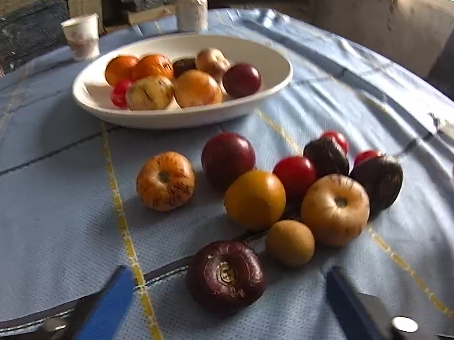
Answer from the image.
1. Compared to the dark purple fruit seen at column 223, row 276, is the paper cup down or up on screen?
up
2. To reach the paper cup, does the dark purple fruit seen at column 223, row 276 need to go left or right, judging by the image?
left
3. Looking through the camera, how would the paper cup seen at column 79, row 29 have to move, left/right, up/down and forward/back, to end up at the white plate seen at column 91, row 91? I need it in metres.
right by 0.106; down by 0.175; back by 0.090
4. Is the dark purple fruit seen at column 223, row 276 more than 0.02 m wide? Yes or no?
yes
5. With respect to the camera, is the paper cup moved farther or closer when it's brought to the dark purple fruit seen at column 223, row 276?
closer
